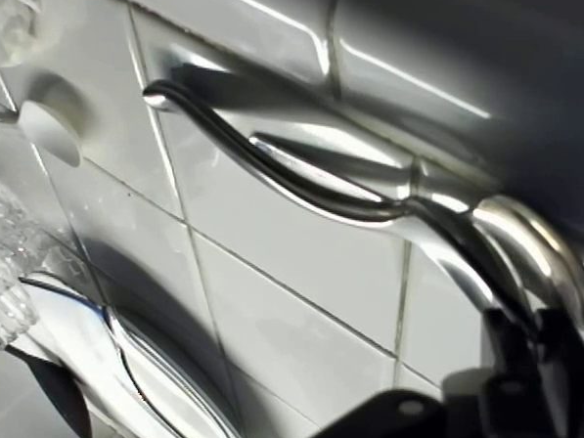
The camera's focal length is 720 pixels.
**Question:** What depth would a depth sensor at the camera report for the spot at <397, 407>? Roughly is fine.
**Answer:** About 0.12 m

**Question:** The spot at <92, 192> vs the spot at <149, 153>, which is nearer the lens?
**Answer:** The spot at <149, 153>

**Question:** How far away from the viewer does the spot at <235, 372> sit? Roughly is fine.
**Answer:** About 0.40 m

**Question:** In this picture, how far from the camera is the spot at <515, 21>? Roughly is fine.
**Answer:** About 0.16 m

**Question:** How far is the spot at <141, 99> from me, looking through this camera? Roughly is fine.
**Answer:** About 0.28 m

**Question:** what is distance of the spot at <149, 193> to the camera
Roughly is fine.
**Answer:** About 0.33 m

